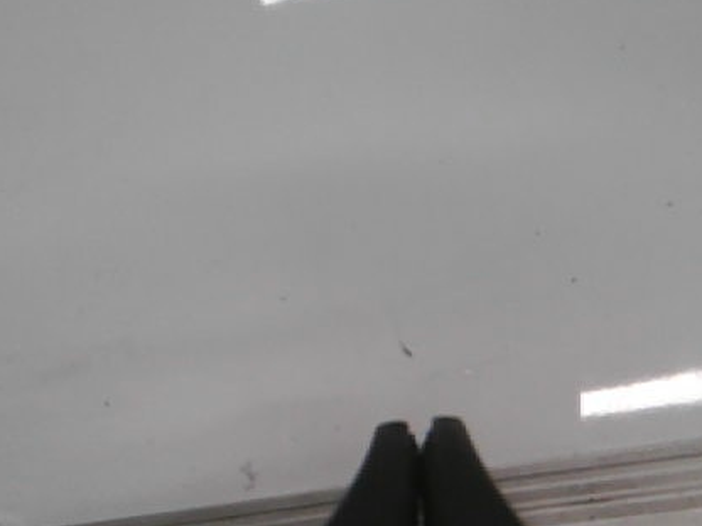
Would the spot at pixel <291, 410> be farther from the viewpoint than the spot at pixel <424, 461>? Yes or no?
Yes
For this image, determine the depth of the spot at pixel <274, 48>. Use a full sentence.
The z-distance from the camera to the spot at pixel <274, 48> is 20.4 cm.
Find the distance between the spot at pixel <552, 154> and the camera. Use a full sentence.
From the look of it, the spot at pixel <552, 154> is 19.7 cm from the camera.
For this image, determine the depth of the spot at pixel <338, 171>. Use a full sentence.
The scene depth at the spot at pixel <338, 171> is 20.2 cm.
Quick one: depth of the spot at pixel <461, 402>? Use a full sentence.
The spot at pixel <461, 402> lies at roughly 20.2 cm from the camera.
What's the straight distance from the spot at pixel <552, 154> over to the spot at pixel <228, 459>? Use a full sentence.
Measured point to point, the spot at pixel <552, 154> and the spot at pixel <228, 459> are 10.9 cm apart.
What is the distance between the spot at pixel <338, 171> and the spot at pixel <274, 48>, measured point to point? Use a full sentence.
The spot at pixel <338, 171> and the spot at pixel <274, 48> are 3.4 cm apart.
